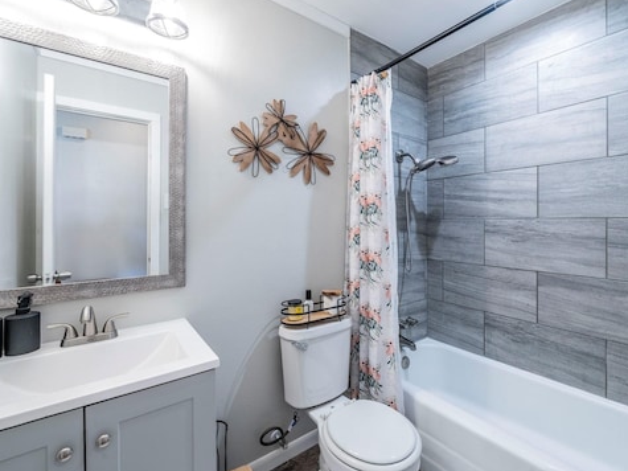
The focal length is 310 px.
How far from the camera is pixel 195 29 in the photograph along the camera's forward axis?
1.48m

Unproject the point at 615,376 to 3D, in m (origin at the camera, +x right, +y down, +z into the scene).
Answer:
(1.57, 0.73, 1.46)

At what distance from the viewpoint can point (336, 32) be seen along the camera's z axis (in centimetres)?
190

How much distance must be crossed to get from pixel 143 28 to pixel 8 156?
0.73 metres

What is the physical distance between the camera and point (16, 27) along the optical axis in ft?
3.78

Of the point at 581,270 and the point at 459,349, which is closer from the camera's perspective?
the point at 581,270

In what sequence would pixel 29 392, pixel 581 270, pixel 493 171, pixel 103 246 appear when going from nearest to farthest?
pixel 29 392 < pixel 103 246 < pixel 581 270 < pixel 493 171

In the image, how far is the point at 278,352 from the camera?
5.67 ft

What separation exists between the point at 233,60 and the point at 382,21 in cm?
102

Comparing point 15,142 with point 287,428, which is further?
point 287,428

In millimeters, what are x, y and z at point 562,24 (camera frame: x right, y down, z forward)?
(1434, -1210, 1624)

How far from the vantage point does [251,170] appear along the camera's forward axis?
5.32 feet

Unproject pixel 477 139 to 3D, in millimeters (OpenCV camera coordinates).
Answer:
(1156, -669, 2033)

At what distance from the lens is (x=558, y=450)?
158 cm

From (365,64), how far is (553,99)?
1.17m

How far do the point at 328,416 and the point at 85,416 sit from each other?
1.00 meters

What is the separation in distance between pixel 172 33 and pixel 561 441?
281cm

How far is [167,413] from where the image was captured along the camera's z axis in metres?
0.97

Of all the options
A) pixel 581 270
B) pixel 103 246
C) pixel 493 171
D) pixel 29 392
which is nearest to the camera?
pixel 29 392

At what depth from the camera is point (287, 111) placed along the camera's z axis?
173 cm

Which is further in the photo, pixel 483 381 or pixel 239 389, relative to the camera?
pixel 483 381

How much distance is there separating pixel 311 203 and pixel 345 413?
44.0 inches

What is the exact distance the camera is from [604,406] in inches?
57.8
